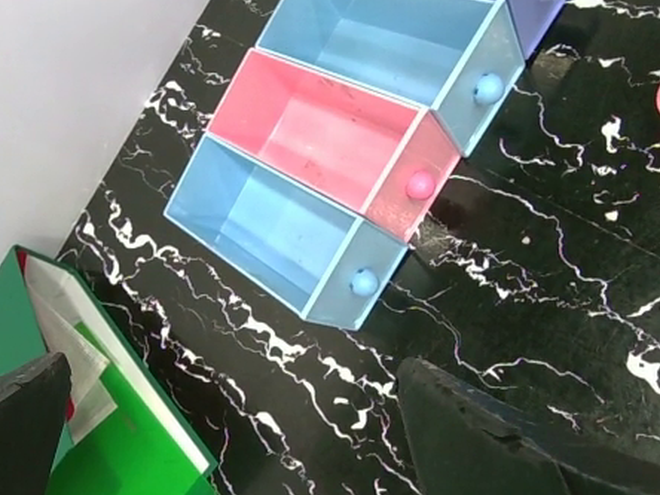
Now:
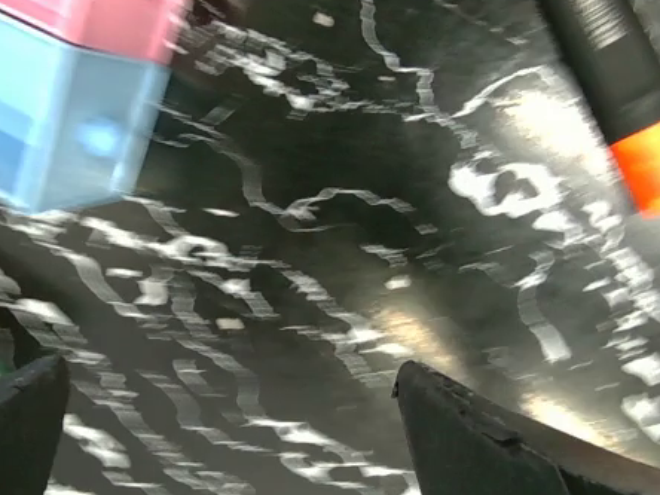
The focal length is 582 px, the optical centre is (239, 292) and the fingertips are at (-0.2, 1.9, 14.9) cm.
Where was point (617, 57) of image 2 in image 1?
out of view
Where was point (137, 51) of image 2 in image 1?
[399, 233]
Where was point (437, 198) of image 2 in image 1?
[614, 376]
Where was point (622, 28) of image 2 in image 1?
out of view
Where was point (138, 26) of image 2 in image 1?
[403, 218]
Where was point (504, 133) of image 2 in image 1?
out of view
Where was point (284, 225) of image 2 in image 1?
[484, 381]
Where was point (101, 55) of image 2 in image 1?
[377, 228]
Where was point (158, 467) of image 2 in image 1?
out of view
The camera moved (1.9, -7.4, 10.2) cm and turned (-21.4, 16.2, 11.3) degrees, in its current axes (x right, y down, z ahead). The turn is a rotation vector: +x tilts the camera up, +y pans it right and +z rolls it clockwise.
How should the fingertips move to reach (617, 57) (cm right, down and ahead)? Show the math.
In image 1: out of view, so can't triangulate
Depth ≈ 21.7 cm
Right of the camera ≈ 14.3 cm
Down from the camera ≈ -8.9 cm
From the fingertips = (right, down, depth) − fingertips = (14.3, -8.9, 21.7) − (-0.2, 1.9, 14.9) = (14.5, -10.8, 6.8) cm
Is that point where the fingertips would close? no
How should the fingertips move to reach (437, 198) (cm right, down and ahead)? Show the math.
In image 1: (614, 376)
Lens distortion: small
Corrected for the turn = (614, 376) rotated by (21.4, -16.2, -11.3) degrees = (408, 105)
Disparity in y = 105 − 198 = -93 px
Pixels from centre = 105 − 292 = -187 px
Depth = (focal length × move down − pixels from centre × move ahead) ÷ disparity = (582 × (-7.4) − (-187) × 10.2) ÷ (-93) = (-4306.8 − (-1907.4)) ÷ (-93) = -2399.4 ÷ (-93) = 25.8 cm
Right of the camera = (x − centre x) × depth ÷ focal length = (437 − 239) × 25.8 ÷ 582 = 8.8 cm
Down from the camera = (y − centre y) × depth ÷ focal length = (198 − 292) × 25.8 ÷ 582 = -4.2 cm
From the fingertips = (right, down, depth) − fingertips = (8.8, -4.2, 25.8) − (-0.2, 1.9, 14.9) = (9.0, -6.1, 10.9) cm
Is that point where the fingertips would close? no
